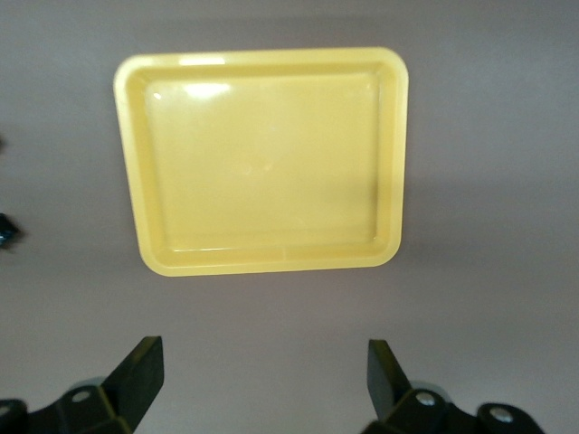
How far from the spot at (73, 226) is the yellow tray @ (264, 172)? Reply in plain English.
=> The 3D distance between the yellow tray @ (264, 172) and the spot at (73, 226) comes to 262mm.
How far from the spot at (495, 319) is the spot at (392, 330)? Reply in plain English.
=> The 3D distance between the spot at (392, 330) and the spot at (495, 319) comes to 157mm.
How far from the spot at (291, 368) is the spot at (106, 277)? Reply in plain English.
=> The 3D distance between the spot at (106, 277) and the spot at (291, 368) comes to 299mm.
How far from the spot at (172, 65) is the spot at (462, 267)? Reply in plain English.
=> The 3D distance between the spot at (462, 267) and the spot at (172, 65) comes to 459mm.
